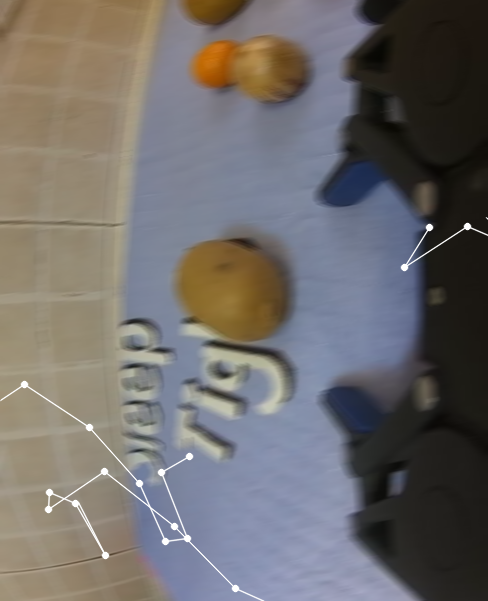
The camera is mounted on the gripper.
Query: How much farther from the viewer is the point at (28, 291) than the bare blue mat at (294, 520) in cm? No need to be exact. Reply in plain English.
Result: The front-to-back separation from the bare blue mat at (294, 520) back to the point at (28, 291) is 13 centimetres.
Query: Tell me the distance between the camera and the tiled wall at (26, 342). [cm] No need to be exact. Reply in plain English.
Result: The tiled wall at (26, 342) is at a depth of 28 centimetres.
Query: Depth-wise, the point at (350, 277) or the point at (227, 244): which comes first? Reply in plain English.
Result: Comparing the point at (350, 277) with the point at (227, 244), the nearer to the camera is the point at (350, 277).
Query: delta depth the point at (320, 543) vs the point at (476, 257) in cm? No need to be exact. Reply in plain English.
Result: The camera's distance to the point at (320, 543) is greater than its distance to the point at (476, 257) by 9 centimetres.
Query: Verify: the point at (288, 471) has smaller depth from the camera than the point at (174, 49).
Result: yes
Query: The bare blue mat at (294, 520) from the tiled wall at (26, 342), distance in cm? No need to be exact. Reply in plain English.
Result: The 3D distance between the bare blue mat at (294, 520) and the tiled wall at (26, 342) comes to 29 centimetres.
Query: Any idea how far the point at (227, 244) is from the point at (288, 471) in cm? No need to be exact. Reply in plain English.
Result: In the real scene, the point at (227, 244) and the point at (288, 471) are separated by 13 centimetres, point to point.
